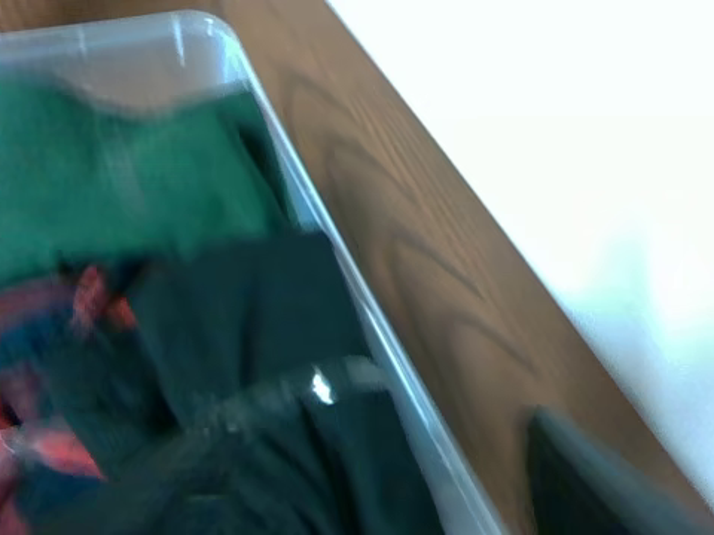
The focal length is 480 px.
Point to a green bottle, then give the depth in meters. I don't see any green bottle in this image.
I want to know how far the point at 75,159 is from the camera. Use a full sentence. Judging by eye, the point at 75,159 is 0.275 m from the camera.
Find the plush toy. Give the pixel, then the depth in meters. This image doesn't seem to have a plush toy in it.
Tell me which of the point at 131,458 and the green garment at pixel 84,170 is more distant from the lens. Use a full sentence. From the camera's viewpoint, the farther of the point at 131,458 and the green garment at pixel 84,170 is the green garment at pixel 84,170.
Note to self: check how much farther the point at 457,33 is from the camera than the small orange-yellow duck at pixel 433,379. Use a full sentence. I don't see any small orange-yellow duck in this image.
